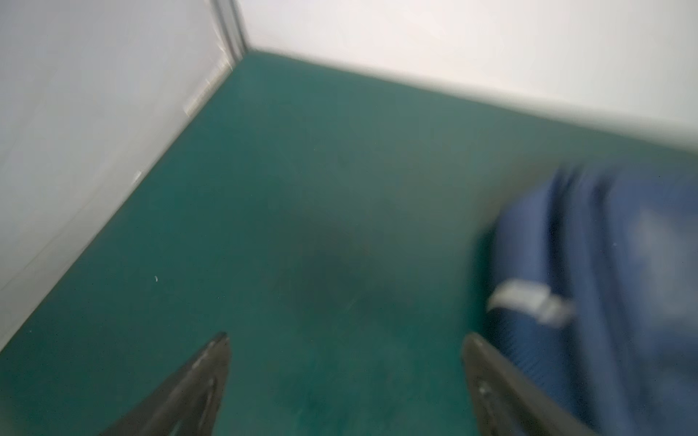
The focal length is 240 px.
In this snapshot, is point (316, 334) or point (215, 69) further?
point (215, 69)

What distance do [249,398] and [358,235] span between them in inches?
5.56

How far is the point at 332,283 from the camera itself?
8.16 inches

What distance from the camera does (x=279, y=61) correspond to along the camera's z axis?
0.362 meters

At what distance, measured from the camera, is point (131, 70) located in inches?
9.93

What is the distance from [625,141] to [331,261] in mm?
381

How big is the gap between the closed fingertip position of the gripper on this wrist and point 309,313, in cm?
10.9

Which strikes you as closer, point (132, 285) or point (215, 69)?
point (132, 285)

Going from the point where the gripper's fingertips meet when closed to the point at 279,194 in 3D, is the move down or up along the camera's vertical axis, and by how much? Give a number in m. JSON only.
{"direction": "up", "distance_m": 0.068}

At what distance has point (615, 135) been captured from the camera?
300 mm

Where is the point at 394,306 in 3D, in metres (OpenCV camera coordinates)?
(0.039, 0.071, 0.200)

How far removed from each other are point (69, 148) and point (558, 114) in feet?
1.776

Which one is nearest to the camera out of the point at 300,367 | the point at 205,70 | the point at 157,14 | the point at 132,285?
the point at 300,367

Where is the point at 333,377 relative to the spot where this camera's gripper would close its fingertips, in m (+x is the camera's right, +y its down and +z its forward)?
(-0.010, 0.061, 0.082)

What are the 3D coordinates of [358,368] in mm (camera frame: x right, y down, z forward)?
(9, 107, 180)

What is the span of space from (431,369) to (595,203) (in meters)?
0.182

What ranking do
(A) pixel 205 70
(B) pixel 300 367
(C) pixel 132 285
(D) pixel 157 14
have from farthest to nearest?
(A) pixel 205 70 → (D) pixel 157 14 → (C) pixel 132 285 → (B) pixel 300 367

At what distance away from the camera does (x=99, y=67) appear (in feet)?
0.743

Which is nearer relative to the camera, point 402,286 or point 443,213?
point 402,286

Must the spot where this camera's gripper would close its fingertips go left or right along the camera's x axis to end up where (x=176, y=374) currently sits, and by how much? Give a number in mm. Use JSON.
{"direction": "left", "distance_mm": 48}

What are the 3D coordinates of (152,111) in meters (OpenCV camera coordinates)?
(-0.223, -0.110, 0.280)

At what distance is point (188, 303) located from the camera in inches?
7.85

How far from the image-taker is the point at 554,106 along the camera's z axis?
32.4 centimetres

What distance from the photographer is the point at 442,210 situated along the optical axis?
9.48 inches

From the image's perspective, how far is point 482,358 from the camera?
0.261 ft

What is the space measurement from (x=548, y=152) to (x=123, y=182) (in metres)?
0.472

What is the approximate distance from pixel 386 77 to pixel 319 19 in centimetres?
11.5
